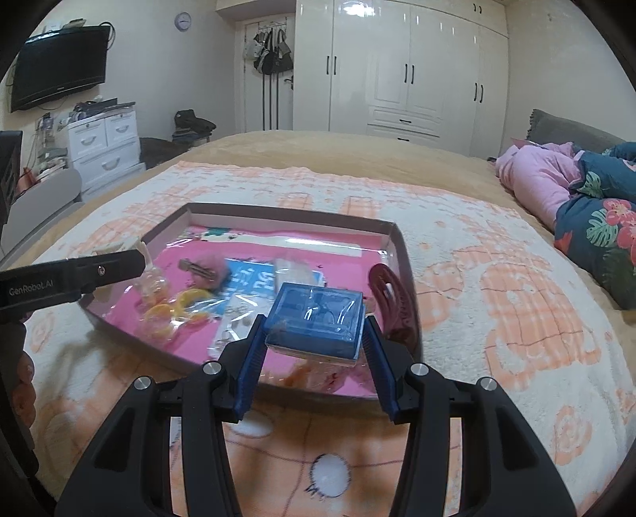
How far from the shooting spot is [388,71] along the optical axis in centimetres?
182.0

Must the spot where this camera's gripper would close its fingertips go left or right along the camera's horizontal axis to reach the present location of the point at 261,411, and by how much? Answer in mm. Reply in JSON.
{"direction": "left", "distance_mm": 38}

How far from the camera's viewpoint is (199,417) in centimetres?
5.0

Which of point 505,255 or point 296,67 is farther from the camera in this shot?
point 296,67

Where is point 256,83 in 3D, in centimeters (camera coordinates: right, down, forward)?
(-78.6, -235.7, 252.7)

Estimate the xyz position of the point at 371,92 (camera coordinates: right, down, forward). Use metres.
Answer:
(0.571, -1.717, 1.999)

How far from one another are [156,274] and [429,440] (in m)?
0.246

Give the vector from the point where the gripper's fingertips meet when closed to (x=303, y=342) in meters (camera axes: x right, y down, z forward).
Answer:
(-0.006, -0.003, -0.031)

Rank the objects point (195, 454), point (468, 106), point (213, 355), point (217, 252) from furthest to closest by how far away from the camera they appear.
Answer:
point (468, 106)
point (217, 252)
point (213, 355)
point (195, 454)

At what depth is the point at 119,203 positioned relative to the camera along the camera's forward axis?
1.370 ft

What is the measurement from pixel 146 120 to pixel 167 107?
31.0 cm

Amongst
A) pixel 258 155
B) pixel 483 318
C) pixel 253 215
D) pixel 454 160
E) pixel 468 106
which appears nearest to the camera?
pixel 483 318

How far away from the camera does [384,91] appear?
6.445 ft

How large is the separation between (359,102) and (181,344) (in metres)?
2.619

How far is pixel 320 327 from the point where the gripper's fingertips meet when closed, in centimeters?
3.1

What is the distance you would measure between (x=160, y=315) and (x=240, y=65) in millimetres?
3581

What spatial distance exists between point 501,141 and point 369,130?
156.5 cm

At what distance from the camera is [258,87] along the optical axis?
2.565 m

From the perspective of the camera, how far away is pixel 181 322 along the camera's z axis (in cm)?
18.5

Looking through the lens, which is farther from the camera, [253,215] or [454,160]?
[454,160]

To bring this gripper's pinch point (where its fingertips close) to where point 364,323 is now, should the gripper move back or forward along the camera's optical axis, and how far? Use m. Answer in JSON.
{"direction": "back", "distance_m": 0.023}

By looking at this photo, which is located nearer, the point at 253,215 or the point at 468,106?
the point at 253,215

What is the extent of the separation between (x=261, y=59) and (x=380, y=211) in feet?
10.526

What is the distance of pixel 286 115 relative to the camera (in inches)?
107.50

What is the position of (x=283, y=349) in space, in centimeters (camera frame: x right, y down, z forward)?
(-1.4, 3.9, 10.4)

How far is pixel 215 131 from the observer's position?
2.511m

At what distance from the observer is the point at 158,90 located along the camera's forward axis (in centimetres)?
142.9
